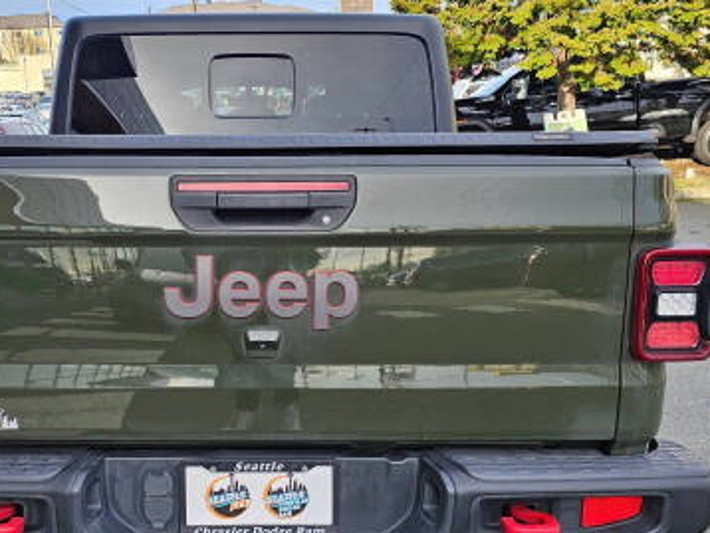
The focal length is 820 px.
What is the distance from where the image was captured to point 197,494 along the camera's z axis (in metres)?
2.07

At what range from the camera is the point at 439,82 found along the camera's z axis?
12.2 feet

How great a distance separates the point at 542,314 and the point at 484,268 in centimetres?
19

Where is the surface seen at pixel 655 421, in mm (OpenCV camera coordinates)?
(774, 406, 2237)

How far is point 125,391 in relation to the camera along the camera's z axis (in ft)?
6.56

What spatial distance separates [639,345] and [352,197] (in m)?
0.82

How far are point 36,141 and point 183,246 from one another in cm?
45

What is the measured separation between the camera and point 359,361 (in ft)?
6.76

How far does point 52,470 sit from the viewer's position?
1964 millimetres

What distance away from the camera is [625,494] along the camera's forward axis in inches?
84.0

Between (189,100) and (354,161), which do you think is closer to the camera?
(354,161)

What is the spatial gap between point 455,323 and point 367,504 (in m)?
0.53

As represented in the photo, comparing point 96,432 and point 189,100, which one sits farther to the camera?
point 189,100

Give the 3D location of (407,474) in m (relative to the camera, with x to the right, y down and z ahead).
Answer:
(0.14, 0.55, 2.16)

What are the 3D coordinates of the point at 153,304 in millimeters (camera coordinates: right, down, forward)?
(-495, 92, 1965)

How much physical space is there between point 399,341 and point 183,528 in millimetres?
750

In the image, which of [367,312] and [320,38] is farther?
[320,38]

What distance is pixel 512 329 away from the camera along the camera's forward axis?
6.91 ft

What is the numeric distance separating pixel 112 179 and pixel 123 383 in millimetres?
511

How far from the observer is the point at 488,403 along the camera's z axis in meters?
2.13

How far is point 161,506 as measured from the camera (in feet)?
6.84
